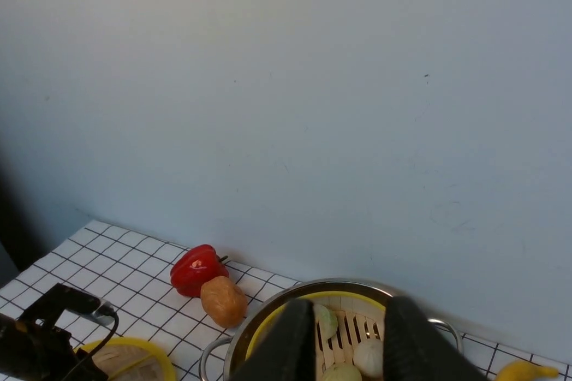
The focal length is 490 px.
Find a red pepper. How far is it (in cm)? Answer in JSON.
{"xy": [198, 266], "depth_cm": 81.6}
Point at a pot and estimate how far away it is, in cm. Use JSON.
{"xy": [375, 292], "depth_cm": 72.8}
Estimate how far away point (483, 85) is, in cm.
52.2
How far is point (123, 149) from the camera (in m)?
0.88
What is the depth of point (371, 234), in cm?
72.2
